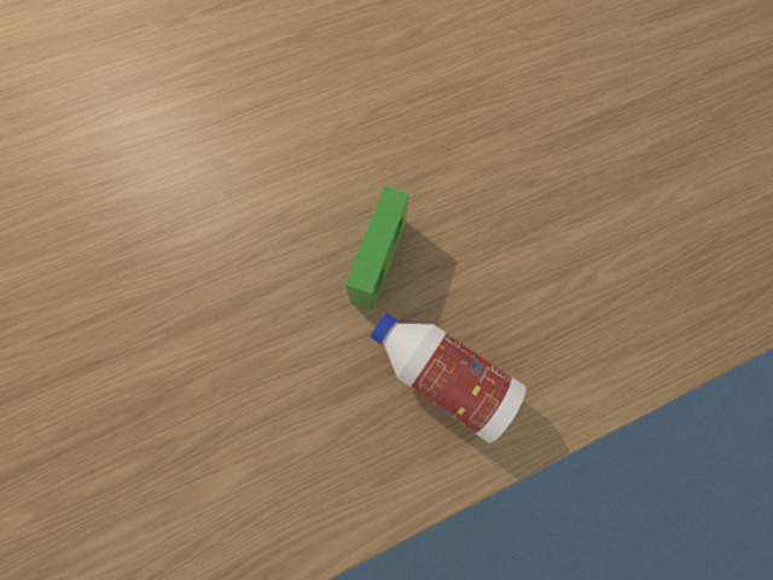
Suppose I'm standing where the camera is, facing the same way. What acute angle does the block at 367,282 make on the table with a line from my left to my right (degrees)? 71 degrees.
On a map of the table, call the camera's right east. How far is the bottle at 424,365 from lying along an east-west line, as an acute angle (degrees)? 35 degrees.
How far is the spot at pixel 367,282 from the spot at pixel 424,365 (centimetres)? 9 cm.
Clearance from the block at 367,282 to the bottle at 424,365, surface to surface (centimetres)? 2 cm.
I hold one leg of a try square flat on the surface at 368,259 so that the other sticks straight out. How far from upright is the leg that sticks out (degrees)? 0 degrees.
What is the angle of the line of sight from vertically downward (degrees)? 18 degrees.
